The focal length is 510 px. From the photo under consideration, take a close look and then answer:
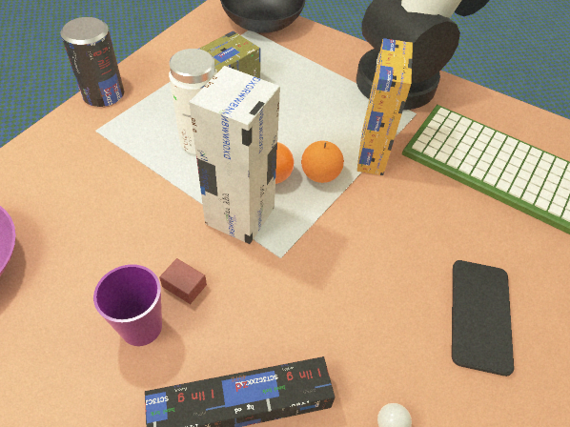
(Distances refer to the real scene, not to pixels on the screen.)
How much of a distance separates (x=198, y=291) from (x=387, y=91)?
1.105 feet

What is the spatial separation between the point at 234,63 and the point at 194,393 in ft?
1.601

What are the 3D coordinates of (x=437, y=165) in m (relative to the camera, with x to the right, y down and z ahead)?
(0.225, -0.071, 0.748)

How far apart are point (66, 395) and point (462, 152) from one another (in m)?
0.616

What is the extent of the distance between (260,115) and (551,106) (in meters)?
1.687

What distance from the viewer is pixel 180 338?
579mm

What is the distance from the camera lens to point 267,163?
0.593 meters

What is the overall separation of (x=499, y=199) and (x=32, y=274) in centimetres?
63.2

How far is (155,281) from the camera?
0.531 metres

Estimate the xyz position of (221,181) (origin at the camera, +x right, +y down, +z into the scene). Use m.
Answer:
(-0.073, -0.037, 0.584)

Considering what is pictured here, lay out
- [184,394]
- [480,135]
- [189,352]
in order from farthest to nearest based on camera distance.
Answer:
[480,135], [189,352], [184,394]

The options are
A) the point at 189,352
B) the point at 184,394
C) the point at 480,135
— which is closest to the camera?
the point at 184,394

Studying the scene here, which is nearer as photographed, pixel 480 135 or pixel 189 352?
pixel 189 352

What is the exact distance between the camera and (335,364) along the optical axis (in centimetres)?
56.9

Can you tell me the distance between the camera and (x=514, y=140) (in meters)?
0.782

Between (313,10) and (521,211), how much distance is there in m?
1.694

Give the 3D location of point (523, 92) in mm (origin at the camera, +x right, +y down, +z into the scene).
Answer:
(891, -450, 1882)

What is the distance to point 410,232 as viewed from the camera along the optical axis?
2.253 feet

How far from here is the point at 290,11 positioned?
973mm

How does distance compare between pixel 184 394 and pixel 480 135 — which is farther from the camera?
pixel 480 135

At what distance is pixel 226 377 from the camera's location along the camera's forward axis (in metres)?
0.517

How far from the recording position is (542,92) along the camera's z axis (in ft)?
6.192
